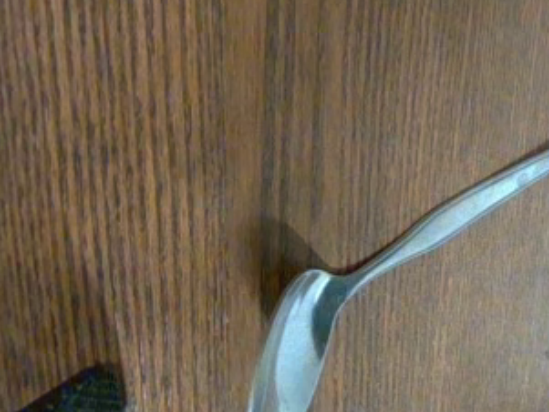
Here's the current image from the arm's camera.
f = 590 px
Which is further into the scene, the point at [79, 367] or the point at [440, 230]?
The point at [440, 230] is deeper.
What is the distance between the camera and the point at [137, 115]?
About 95 mm from the camera.
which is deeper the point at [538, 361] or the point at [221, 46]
The point at [538, 361] lies farther out.
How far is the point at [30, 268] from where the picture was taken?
Somewhere near 91 mm.
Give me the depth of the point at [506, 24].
Depth: 143 mm.
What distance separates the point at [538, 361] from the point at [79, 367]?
It comes to 159 mm.
